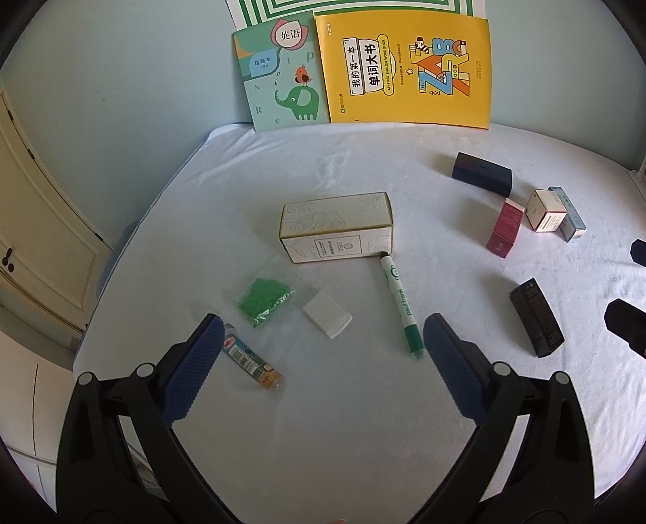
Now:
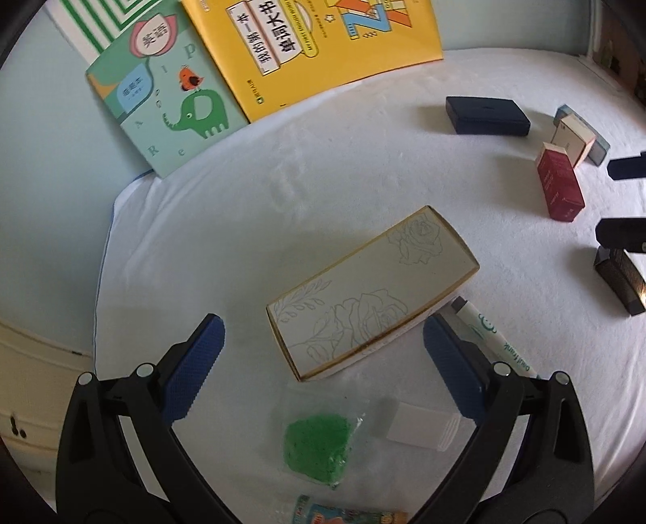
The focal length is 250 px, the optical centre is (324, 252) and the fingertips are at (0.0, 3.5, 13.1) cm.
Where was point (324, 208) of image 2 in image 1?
[342, 186]
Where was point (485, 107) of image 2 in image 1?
[482, 167]
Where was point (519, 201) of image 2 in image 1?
[467, 229]
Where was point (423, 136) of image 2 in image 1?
[427, 170]
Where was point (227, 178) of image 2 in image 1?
[299, 150]
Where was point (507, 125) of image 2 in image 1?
[490, 182]
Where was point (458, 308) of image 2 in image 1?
[381, 256]
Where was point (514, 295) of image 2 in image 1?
[426, 274]
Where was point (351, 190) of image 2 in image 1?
[363, 182]
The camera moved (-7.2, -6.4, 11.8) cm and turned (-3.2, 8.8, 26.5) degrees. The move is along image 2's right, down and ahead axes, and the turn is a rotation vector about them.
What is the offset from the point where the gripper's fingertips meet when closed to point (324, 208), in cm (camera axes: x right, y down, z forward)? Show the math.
Same point in image 1: (342, 186)
Lens distortion: small
With the camera's turn undone = (342, 186) rotated by (3.2, -8.8, -26.5) degrees = (269, 178)
Shift in x = 269 - 324 = -55 px
Pixels from centre = 269 - 324 = -55 px
Depth = (focal length * move right - pixels from centre * move ahead) / shift = (250 * (-7.2) - (-55) * 11.8) / (-55) = (-1800 - (-649)) / (-55) = -1151 / (-55) = 20.9 cm
Right of the camera = (x - centre x) * depth / focal length = (324 - 324) * 20.9 / 250 = 0.0 cm
Down from the camera = (y - centre y) * depth / focal length = (208 - 252) * 20.9 / 250 = -3.7 cm
Offset = (right, down, depth) - fingertips = (0.0, -3.7, 20.9) - (0.0, 3.5, 13.1) = (0.0, -7.2, 7.8) cm
Is that point where the fingertips would close? no
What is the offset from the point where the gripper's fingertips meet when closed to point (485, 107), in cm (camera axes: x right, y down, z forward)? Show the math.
Same point in image 1: (482, 167)
Lens distortion: too large to triangulate
Depth: about 18.8 cm
Right of the camera: about 16.9 cm
Down from the camera: about -15.2 cm
Offset = (right, down, depth) - fingertips = (16.9, -15.2, 18.8) - (0.0, 3.5, 13.1) = (16.9, -18.7, 5.7) cm
Is that point where the fingertips would close? no
